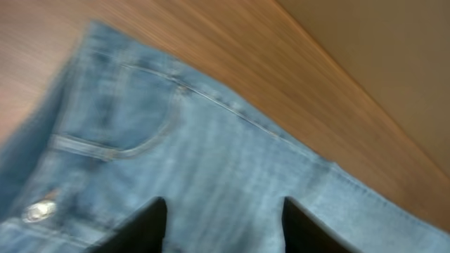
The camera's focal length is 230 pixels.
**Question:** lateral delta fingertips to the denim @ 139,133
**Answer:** Left: 0.094 metres.

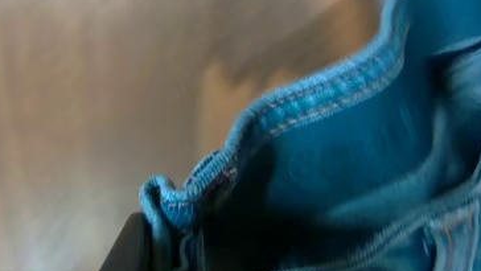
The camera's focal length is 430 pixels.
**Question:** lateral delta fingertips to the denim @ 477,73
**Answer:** Right: 0.124 metres.

